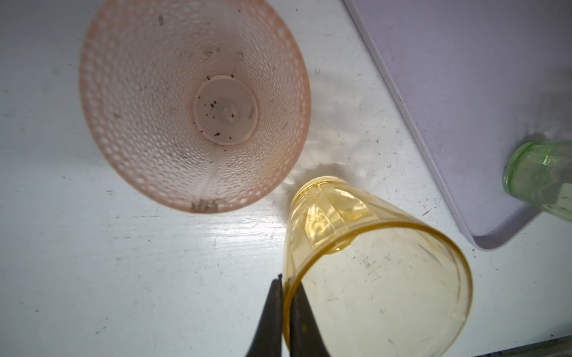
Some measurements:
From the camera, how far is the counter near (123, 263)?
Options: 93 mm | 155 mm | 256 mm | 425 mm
155 mm

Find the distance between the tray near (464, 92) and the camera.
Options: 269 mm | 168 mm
168 mm

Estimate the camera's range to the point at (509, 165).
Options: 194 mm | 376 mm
194 mm

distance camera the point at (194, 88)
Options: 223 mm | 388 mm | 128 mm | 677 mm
128 mm

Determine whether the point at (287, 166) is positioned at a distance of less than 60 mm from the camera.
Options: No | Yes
No

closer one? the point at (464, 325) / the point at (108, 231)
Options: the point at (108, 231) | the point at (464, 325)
the point at (108, 231)

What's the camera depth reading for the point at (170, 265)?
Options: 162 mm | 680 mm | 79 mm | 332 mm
162 mm

